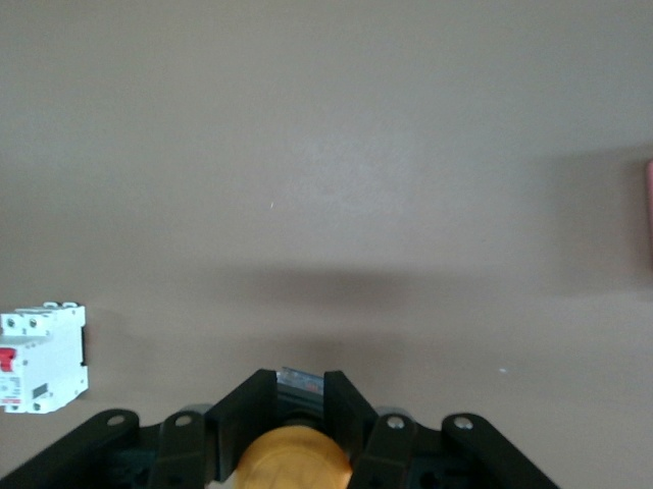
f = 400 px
The camera's distance to the white breaker at (41, 359) comes out to 29.1 cm.
The camera's distance to the yellow button at (294, 460) comes out to 12.0 cm.
The camera's distance to the point at (438, 153) comes out to 31.1 cm.
